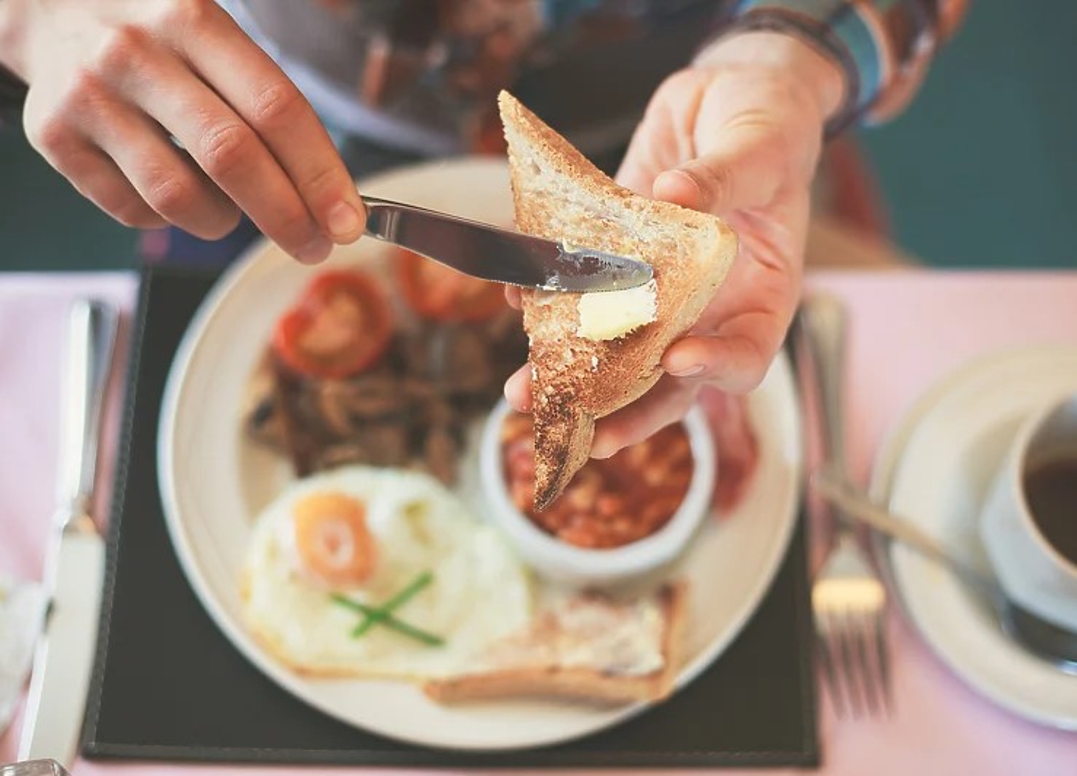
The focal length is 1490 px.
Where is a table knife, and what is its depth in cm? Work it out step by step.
Position in the image: (72, 546)
Edges: (54, 756), (94, 301)
Apparent size = √((94 − 54)² + (756 − 301)²) = 457 px
Actual size ≈ 19.1 cm
Distance = focal length × actual size / apparent size = 1490 × 19.1 / 457 = 62.3 cm
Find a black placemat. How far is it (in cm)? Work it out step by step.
Position in the image: (264, 722)
Edges: (107, 582), (812, 746)
Apparent size = √((812 − 107)² + (746 − 582)²) = 724 px
Actual size ≈ 29.8 cm
Distance = focal length × actual size / apparent size = 1490 × 29.8 / 724 = 61.3 cm
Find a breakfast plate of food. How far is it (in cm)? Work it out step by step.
Position in the image: (464, 486)
Edges: (166, 403), (778, 560)
Apparent size = √((778 − 166)² + (560 − 403)²) = 632 px
Actual size ≈ 26.9 cm
Distance = focal length × actual size / apparent size = 1490 × 26.9 / 632 = 63.4 cm
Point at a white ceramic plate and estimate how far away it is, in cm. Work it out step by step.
Position in the image: (254, 474)
Edges: (166, 400), (757, 606)
Apparent size = √((757 − 166)² + (606 − 400)²) = 626 px
Actual size ≈ 26.8 cm
Distance = focal length × actual size / apparent size = 1490 × 26.8 / 626 = 63.8 cm
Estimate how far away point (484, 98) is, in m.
0.690
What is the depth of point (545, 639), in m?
0.619
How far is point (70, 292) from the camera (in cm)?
67.5
